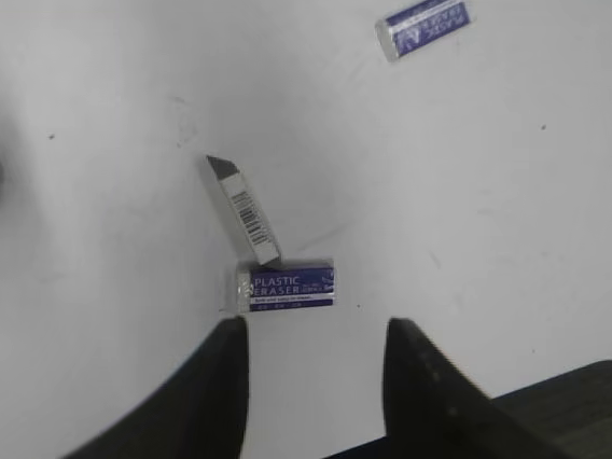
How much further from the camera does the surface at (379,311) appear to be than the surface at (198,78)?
1.8 in
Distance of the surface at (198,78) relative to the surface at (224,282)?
3.9 in
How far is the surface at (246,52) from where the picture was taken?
9.7 in
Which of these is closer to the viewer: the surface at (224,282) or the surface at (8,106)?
The surface at (8,106)
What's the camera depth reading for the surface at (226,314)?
10.4 in
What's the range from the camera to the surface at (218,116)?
9.7 in
